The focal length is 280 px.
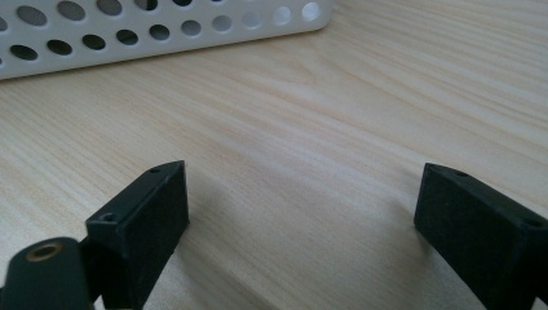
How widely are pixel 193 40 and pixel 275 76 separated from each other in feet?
0.146

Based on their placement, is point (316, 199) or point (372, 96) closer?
point (316, 199)

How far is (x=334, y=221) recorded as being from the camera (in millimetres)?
102

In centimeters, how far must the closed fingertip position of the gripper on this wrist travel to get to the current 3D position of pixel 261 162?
1.4

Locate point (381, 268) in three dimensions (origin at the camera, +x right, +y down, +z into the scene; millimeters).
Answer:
(37, 38, 95)

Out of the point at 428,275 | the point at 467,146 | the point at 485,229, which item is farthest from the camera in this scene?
the point at 467,146

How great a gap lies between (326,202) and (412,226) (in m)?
0.032

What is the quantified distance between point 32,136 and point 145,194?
0.094m

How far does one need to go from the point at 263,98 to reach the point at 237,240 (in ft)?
0.210

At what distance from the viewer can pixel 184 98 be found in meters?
0.129

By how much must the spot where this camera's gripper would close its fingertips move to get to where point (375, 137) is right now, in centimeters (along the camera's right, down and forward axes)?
(3.4, -1.4, 0.7)

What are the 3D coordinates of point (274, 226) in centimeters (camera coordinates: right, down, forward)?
(0.0, 2.6, 10.1)

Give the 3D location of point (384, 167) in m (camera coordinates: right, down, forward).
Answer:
(0.045, 0.005, 0.113)

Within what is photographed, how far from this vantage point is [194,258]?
0.315ft

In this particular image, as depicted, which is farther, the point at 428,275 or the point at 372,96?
the point at 372,96

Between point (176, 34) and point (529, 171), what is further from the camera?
point (176, 34)

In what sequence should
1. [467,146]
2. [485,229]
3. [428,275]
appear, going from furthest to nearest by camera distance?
[467,146] > [428,275] > [485,229]

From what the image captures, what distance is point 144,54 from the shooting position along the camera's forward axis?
0.137 metres

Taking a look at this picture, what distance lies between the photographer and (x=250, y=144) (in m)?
0.118

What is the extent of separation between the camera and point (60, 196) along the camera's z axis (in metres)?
0.106

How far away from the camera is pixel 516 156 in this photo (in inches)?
4.51

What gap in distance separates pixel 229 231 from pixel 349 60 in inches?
3.99

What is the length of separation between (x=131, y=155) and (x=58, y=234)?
3.7 cm

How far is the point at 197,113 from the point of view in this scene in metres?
0.125

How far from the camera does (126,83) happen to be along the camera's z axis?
5.26 inches

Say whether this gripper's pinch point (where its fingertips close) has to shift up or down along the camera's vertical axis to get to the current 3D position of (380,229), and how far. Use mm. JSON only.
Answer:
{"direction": "down", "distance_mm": 20}

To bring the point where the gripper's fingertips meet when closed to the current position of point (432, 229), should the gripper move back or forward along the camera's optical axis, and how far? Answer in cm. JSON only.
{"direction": "back", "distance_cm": 3.1}
